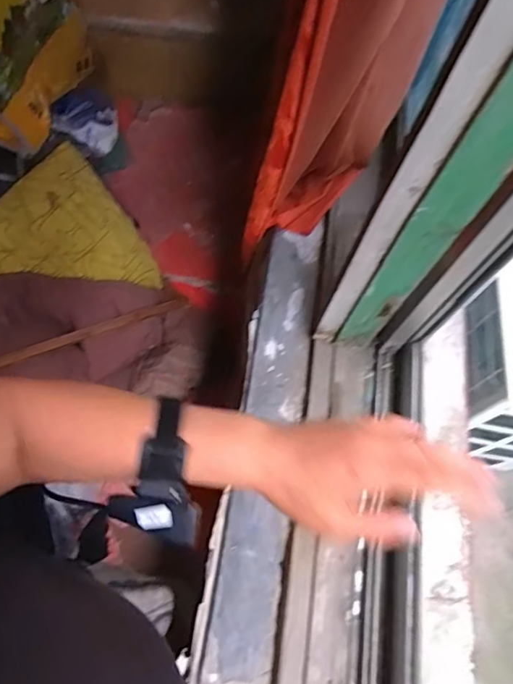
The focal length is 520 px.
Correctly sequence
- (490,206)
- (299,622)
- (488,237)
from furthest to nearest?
1. (299,622)
2. (488,237)
3. (490,206)

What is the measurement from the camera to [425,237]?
2.037 ft

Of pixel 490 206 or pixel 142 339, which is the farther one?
pixel 142 339

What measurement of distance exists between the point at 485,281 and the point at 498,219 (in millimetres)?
132

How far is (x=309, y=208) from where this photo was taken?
108.4 cm

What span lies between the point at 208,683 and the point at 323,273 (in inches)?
26.99

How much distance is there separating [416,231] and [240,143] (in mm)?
1213

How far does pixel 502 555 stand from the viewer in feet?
6.497

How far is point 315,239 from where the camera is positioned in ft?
3.500

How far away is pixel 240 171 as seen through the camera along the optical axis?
1.655m

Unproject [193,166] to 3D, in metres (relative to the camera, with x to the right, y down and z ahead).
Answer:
(-0.217, -0.598, 1.705)

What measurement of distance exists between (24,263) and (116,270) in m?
0.243

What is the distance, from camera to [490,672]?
1.901 metres

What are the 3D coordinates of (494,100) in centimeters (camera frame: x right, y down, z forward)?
(18.1, -19.1, 42.8)

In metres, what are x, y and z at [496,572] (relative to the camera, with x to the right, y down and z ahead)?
(0.768, 0.743, 1.976)

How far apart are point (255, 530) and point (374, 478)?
51.2 centimetres

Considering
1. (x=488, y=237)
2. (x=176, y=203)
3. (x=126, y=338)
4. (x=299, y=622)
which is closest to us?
(x=488, y=237)

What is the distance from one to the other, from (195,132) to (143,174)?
0.238 metres

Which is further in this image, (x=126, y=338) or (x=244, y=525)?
(x=126, y=338)

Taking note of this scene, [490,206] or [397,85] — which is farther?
[397,85]

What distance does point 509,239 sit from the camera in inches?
24.70

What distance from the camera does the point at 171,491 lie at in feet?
1.343

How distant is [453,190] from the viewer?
537mm
